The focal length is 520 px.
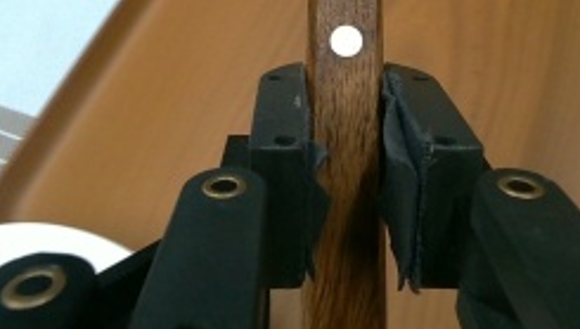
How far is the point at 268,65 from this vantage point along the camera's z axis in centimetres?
21.3

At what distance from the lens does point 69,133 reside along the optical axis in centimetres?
23.1

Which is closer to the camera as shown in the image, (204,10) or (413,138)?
(413,138)

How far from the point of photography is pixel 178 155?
20.7 cm

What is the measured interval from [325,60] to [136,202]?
0.126m

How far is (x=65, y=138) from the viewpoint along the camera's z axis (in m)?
0.230

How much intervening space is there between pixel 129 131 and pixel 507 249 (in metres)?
0.185

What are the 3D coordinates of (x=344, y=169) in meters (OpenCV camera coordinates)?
(0.011, 0.001, 0.099)

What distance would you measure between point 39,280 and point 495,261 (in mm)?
58

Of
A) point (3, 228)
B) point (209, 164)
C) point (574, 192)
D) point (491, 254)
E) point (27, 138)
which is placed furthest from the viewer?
point (27, 138)

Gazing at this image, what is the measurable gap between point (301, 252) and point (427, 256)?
0.066 ft

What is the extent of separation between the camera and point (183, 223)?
0.227 ft

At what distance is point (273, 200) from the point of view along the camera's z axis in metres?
0.082

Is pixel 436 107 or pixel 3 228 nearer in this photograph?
pixel 436 107

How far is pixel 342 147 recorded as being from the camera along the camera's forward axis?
100 millimetres

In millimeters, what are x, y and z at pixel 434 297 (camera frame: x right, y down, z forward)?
(43, 39, 152)

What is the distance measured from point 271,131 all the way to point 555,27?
14.4 cm

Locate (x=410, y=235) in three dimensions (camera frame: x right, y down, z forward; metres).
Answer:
(0.020, 0.011, 0.084)

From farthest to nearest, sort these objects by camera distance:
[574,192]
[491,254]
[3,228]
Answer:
[3,228] > [574,192] > [491,254]

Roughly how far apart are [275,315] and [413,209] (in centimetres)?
9.4

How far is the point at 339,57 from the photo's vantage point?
0.101m

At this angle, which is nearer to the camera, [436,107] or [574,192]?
[436,107]

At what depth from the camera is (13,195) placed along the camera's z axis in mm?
219
